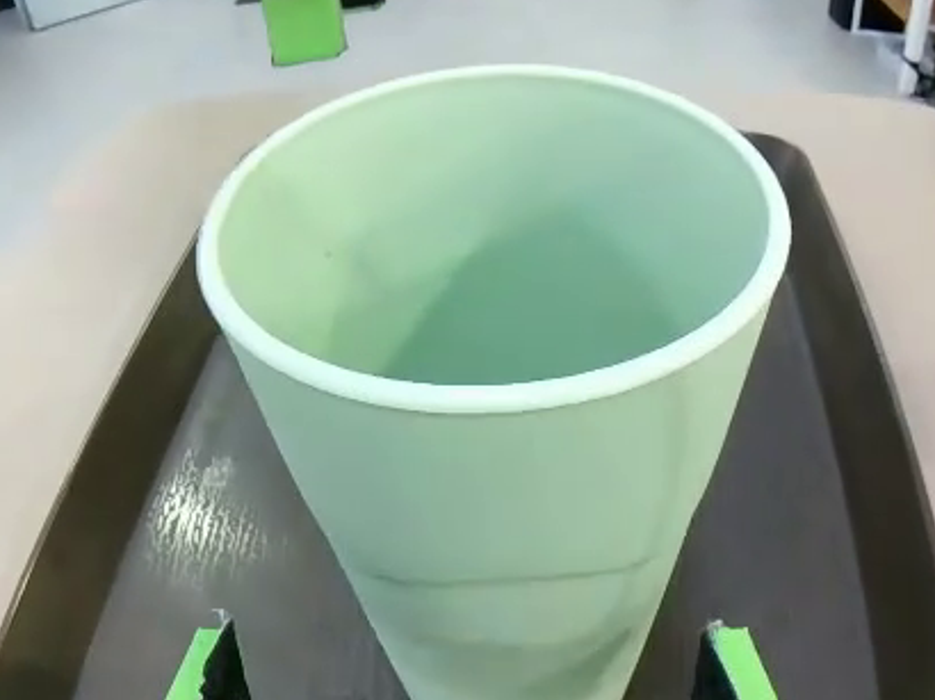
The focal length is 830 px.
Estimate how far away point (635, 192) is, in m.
0.15
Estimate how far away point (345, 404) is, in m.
0.10
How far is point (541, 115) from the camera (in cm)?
14.5
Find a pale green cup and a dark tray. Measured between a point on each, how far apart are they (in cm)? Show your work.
Pale green cup: pixel (496, 393), depth ≈ 9.6 cm
Dark tray: pixel (110, 530), depth ≈ 27.2 cm
Difference across the image ≈ 13.5 cm
Depth difference = 27.2 - 9.6 = 17.6 cm
Total distance = sqrt(difference across the image^2 + depth difference^2) = sqrt(13.5^2 + 17.6^2) = 22.2 cm
